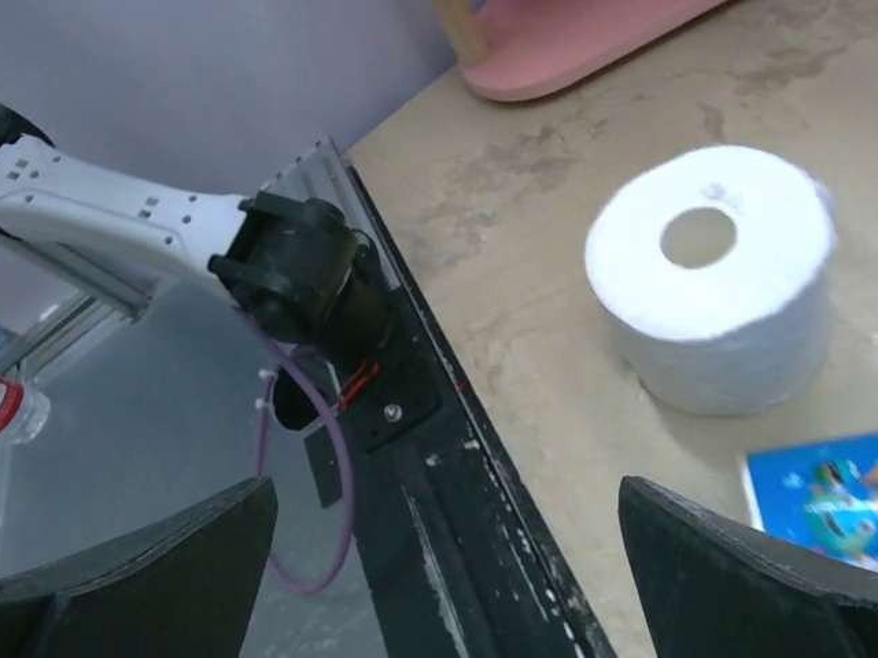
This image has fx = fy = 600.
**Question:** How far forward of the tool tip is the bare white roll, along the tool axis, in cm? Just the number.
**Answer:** 11.4

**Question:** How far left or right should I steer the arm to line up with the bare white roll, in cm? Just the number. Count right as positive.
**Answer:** +12.4

